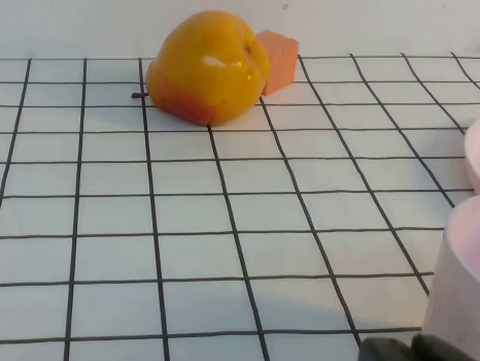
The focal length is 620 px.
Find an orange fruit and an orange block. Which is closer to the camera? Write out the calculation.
Orange fruit: pixel (207, 67), depth ≈ 44.4 cm
Orange block: pixel (276, 61), depth ≈ 51.1 cm
Compare the depths: 44.4 < 51.1
Answer: orange fruit
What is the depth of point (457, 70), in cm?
57.7
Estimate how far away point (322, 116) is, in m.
0.505
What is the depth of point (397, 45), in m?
0.599
